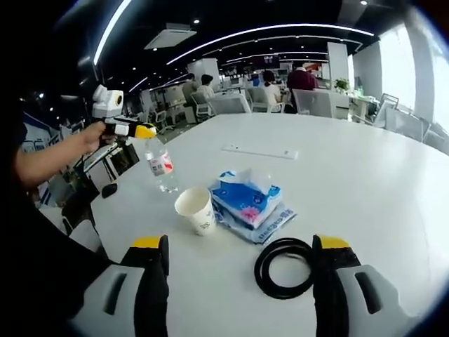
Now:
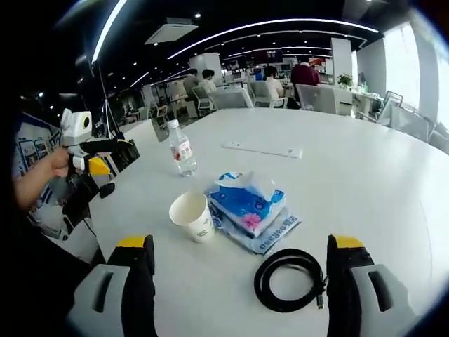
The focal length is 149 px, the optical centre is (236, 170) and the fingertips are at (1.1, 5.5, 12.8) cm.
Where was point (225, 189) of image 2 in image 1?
[226, 185]
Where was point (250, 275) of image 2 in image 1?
[250, 264]
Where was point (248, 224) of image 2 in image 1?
[248, 216]
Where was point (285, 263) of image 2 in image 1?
[282, 252]
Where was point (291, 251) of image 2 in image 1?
[288, 241]
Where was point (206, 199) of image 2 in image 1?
[209, 193]
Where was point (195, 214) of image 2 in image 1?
[199, 205]
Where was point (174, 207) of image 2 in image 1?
[179, 200]
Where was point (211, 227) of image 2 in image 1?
[213, 220]
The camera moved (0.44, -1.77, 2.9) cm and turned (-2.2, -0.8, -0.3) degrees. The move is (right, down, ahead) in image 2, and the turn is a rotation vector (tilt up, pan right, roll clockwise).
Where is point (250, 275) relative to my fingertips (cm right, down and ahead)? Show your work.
Same point in image 1: (250, 264)
Lens distortion: too large to triangulate
Depth by eye ~ 20.6 cm
Right of the camera ~ 2.4 cm
Down from the camera ~ 17.8 cm
From the fingertips = (right, down, depth) - fingertips = (2.4, 17.8, 20.6) - (1.1, 5.5, 12.8) = (1.3, 12.3, 7.8) cm
If I closed now, would that point be between the fingertips? no
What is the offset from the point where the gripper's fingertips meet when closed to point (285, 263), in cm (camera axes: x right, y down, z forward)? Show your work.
Same point in image 1: (282, 252)
Lens distortion: too large to triangulate
Depth by eye ~ 20.2 cm
Right of the camera ~ 8.2 cm
Down from the camera ~ 15.4 cm
From the fingertips = (right, down, depth) - fingertips = (8.2, 15.4, 20.2) - (1.1, 5.5, 12.8) = (7.1, 9.9, 7.4) cm
If I closed now, would that point be between the fingertips? no
